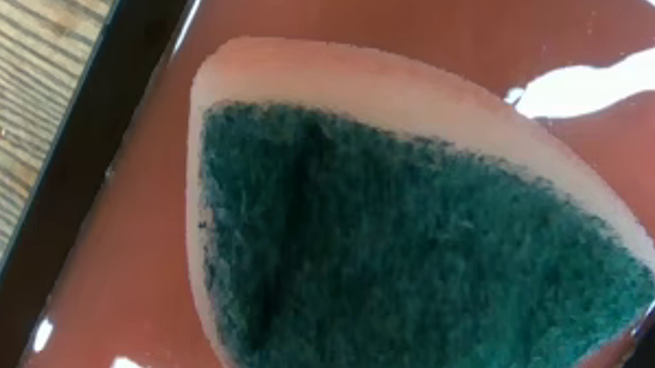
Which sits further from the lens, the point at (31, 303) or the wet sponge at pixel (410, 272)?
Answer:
The point at (31, 303), it's more distant.
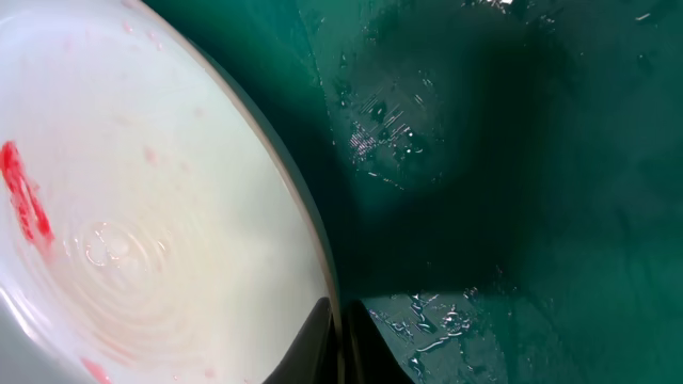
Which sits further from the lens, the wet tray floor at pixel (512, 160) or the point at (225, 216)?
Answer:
The point at (225, 216), it's more distant.
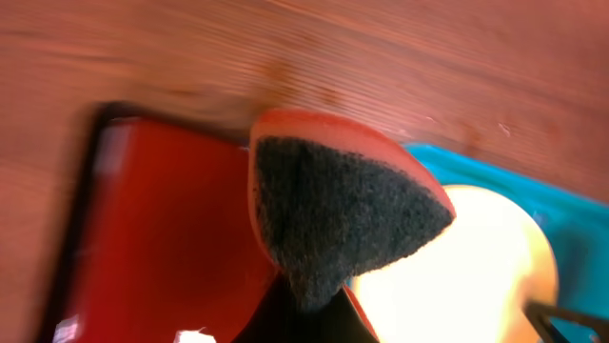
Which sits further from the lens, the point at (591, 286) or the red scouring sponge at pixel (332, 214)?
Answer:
The point at (591, 286), it's more distant.
